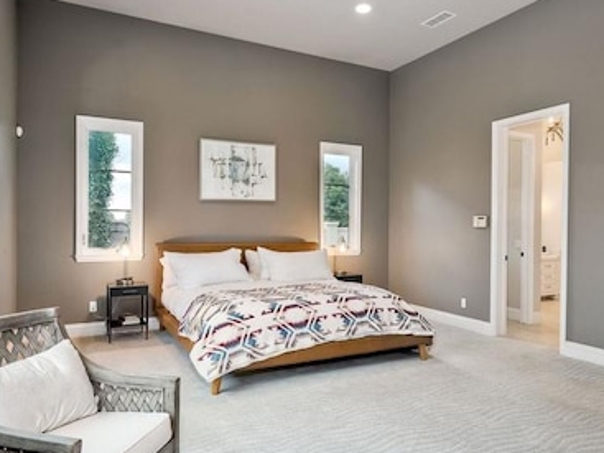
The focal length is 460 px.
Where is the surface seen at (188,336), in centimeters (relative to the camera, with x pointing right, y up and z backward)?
(-95, -94, -395)

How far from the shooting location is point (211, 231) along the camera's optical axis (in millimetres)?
5572

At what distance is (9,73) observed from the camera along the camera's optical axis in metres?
4.10

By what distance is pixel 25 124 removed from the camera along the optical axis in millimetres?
4783

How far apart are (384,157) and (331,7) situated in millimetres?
2417

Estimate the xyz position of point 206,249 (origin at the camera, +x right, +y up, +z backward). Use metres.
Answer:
(-1.09, -0.27, -5.39)

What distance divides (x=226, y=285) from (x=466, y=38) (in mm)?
3970

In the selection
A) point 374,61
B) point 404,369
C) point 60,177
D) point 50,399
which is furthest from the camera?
point 374,61

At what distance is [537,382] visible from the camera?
3466 mm

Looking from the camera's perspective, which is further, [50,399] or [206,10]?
[206,10]

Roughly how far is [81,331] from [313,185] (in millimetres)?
3213

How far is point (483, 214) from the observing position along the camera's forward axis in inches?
204

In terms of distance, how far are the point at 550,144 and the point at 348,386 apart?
6.25m

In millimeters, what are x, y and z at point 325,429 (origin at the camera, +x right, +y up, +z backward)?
(143, -1212, -2728)

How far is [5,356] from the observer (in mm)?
1938

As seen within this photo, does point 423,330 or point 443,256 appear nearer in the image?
point 423,330

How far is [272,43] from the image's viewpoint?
5.81 metres

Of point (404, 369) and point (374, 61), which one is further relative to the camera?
point (374, 61)

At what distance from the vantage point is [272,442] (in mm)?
2576

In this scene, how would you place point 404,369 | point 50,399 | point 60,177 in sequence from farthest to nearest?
point 60,177 → point 404,369 → point 50,399

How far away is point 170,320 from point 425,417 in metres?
2.74

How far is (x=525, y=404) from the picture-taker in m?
3.05

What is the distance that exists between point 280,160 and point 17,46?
294 cm
